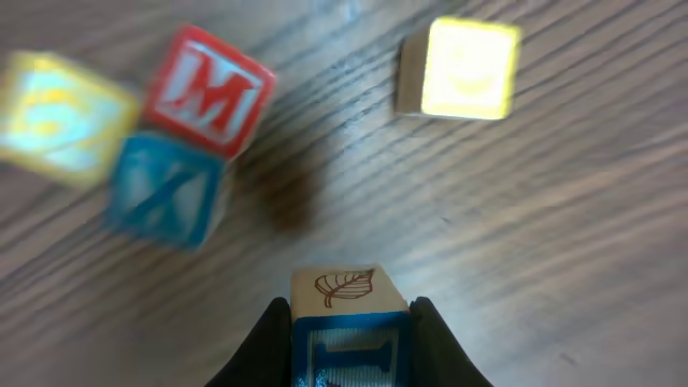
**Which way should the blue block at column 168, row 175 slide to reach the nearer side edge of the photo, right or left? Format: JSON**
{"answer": "left"}

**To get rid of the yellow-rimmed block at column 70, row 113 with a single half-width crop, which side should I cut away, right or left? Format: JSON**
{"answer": "left"}

